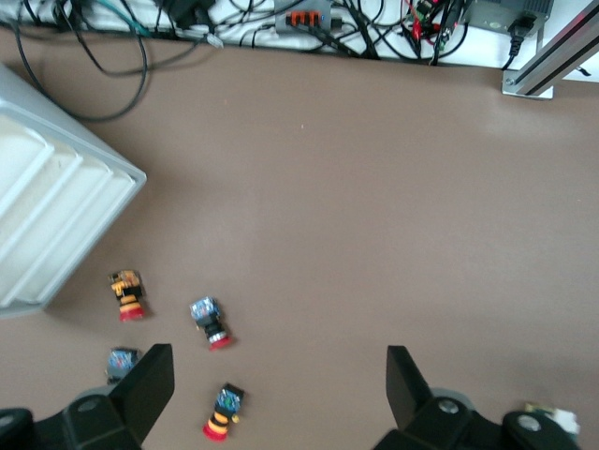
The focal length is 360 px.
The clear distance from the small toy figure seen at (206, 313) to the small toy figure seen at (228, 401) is 5.6cm.
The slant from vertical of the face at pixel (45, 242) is 5°.
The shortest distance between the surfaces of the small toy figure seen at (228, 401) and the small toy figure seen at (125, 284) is 17.0cm.
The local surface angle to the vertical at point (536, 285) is 90°.
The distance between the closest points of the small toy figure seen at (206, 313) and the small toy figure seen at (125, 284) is 7.8cm.
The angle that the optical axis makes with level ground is 83°.
